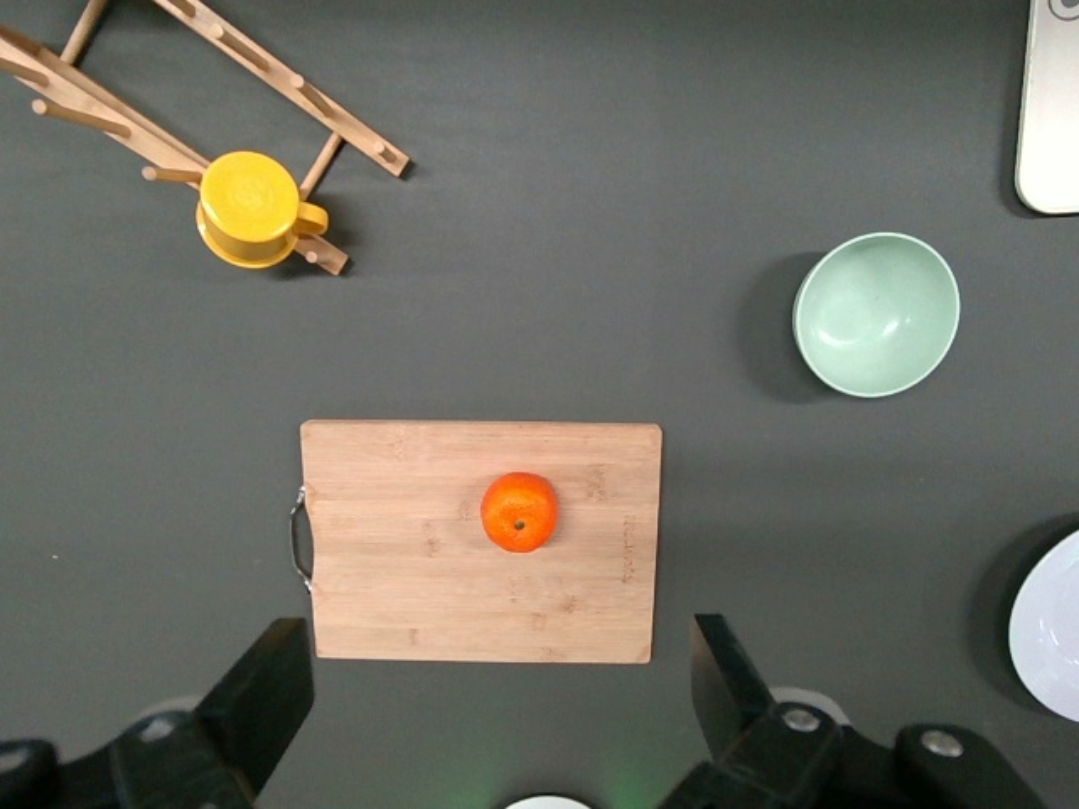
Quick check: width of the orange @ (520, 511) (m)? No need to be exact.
Around 0.07 m.
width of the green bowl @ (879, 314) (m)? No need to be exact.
Around 0.13 m.
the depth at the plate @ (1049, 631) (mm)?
Around 632 mm.
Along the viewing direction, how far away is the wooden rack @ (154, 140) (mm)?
Around 510 mm.
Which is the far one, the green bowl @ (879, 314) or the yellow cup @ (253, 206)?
The green bowl.
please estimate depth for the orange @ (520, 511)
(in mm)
Around 551 mm.
